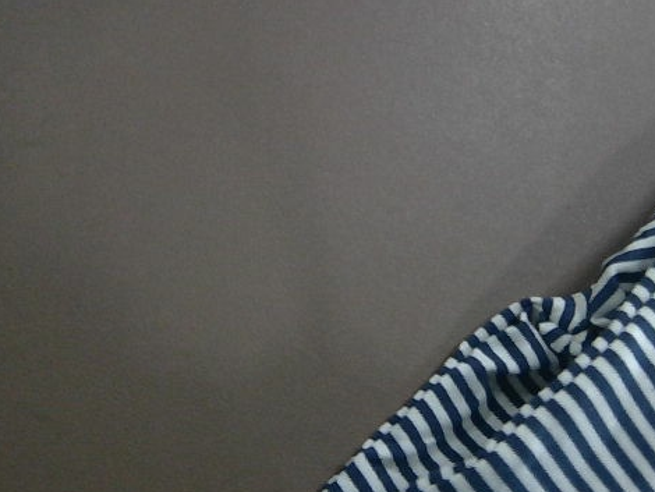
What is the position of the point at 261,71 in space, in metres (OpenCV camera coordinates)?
(-0.019, -0.049, 0.183)

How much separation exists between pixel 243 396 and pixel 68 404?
41 millimetres

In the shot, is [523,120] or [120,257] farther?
[523,120]

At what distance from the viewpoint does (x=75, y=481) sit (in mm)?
156

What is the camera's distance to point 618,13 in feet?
0.70

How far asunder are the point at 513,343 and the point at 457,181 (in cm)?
4.9

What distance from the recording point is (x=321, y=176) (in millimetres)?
181

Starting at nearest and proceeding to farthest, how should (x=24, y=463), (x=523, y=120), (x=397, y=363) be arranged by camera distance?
(x=24, y=463) → (x=397, y=363) → (x=523, y=120)

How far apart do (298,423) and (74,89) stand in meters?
0.10

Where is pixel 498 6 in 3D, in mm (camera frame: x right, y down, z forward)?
(55, -77, 204)

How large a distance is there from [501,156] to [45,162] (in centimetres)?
12.8

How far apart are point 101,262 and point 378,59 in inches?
3.82

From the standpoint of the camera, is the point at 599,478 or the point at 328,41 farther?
the point at 328,41

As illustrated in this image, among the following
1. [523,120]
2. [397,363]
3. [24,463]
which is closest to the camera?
[24,463]

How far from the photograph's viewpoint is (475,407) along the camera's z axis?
0.568 feet

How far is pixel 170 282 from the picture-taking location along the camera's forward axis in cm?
16.8

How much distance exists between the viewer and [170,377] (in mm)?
165

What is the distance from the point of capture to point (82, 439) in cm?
15.8

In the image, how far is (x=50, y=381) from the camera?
6.25 inches

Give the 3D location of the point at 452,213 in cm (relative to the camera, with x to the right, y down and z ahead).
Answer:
(3.6, -0.9, 18.8)

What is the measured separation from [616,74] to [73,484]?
0.20 meters

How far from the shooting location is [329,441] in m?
0.17

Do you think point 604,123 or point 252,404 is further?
point 604,123
